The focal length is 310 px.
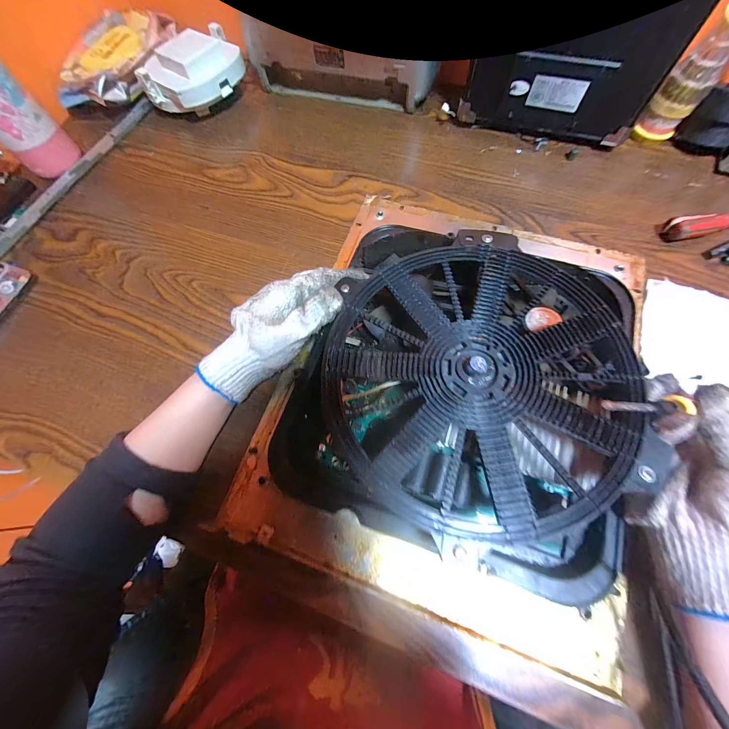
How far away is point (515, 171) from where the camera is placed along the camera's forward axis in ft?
1.305

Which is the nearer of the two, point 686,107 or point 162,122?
point 686,107

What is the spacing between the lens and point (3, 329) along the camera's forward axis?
1.120ft

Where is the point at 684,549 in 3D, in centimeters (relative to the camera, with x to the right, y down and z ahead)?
(20.7, 12.0, 20.0)

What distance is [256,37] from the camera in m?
0.413

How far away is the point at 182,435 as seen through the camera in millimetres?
261

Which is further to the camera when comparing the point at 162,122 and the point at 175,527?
the point at 162,122

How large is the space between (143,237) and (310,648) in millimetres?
469

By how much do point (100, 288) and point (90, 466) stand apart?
21.9cm

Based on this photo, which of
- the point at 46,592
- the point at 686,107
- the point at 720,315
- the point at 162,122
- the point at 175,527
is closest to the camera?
the point at 46,592

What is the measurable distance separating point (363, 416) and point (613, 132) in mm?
462

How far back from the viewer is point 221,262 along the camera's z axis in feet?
1.211

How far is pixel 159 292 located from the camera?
0.356 metres

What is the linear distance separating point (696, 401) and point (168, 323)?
1.542 ft

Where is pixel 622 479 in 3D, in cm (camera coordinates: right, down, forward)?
(17.1, 7.6, 20.5)

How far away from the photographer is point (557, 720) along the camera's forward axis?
0.217 meters

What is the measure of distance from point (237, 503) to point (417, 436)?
17.6cm

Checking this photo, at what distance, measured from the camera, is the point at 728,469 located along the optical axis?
201 mm

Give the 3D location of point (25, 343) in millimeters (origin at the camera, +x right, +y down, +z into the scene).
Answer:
(-362, -22, 331)

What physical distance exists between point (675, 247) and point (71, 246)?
2.308ft

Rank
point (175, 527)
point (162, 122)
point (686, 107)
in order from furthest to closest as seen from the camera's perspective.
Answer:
point (162, 122) → point (686, 107) → point (175, 527)

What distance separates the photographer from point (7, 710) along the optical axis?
18.7cm

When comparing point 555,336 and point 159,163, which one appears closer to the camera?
point 555,336
